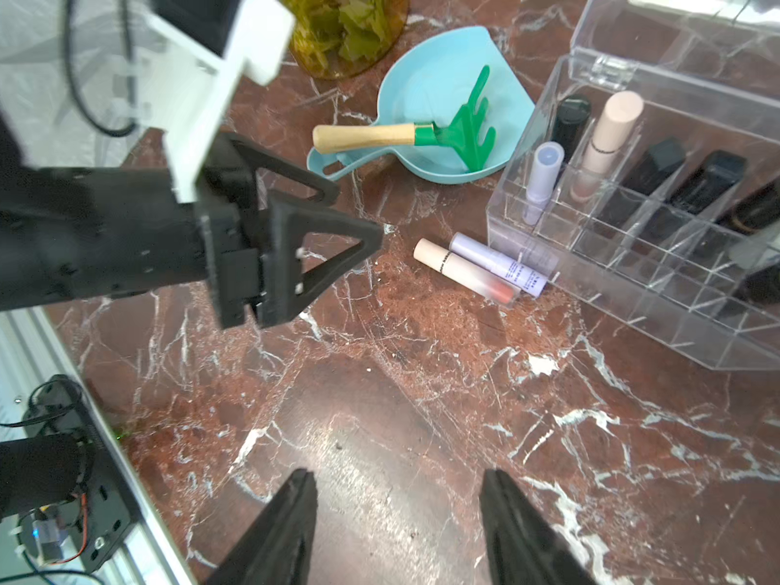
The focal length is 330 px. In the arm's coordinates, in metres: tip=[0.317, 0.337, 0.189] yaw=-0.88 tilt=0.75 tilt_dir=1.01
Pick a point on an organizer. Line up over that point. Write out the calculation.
Organizer: pixel (721, 66)
Where the gripper would land: (461, 418)
Error right in the picture ≈ 0.216 m
Error up in the picture ≈ 0.256 m
Picture right, in the arm's axes = (cos(yaw), sin(yaw)) = (cos(-0.88), sin(-0.88)) = (0.637, -0.771)
Picture up, in the arm's axes = (-sin(yaw), cos(yaw)) = (0.771, 0.637)
Move = error right × picture right + error up × picture up = 0.216 × (0.637, -0.771) + 0.256 × (0.771, 0.637) = (0.335, -0.003) m
New position = tip + move = (0.317, 0.337) + (0.335, -0.003) = (0.652, 0.334) m
Length of the move = √(0.335² + (-0.003)²) = 0.335 m
Lined up to begin with (within 0.02 m)? 0.335 ≥ 0.02, so no
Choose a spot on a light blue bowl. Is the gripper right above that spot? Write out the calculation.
Light blue bowl: pixel (428, 84)
Where the gripper would land: (461, 418)
Error right in the picture ≈ -0.019 m
Error up in the picture ≈ 0.297 m
Picture right, in the arm's axes = (cos(yaw), sin(yaw)) = (cos(-0.88), sin(-0.88)) = (0.637, -0.771)
Picture up, in the arm's axes = (-sin(yaw), cos(yaw)) = (0.771, 0.637)
Move = error right × picture right + error up × picture up = -0.019 × (0.637, -0.771) + 0.297 × (0.771, 0.637) = (0.217, 0.204) m
New position = tip + move = (0.317, 0.337) + (0.217, 0.204) = (0.534, 0.541) m
Length of the move = √(0.217² + 0.204²) = 0.298 m
Lined up (within 0.02 m)? 0.298 ≥ 0.02, so no
